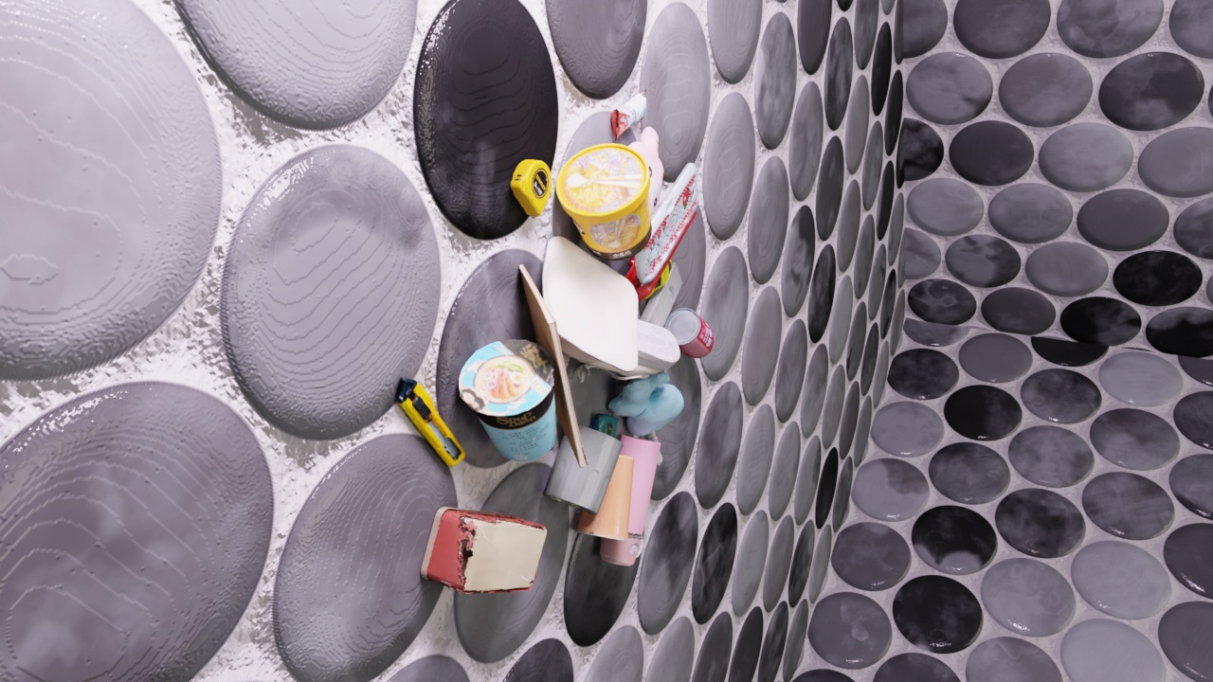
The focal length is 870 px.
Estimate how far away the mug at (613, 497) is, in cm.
129.9
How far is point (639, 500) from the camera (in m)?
1.343
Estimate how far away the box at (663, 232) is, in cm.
127.1
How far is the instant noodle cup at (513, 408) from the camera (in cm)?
101.3
